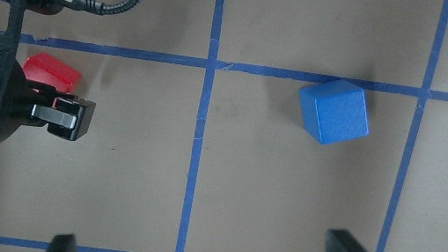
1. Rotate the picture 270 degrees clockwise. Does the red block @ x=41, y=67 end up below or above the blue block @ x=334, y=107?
below
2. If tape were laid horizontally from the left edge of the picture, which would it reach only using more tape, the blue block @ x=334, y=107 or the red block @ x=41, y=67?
the blue block
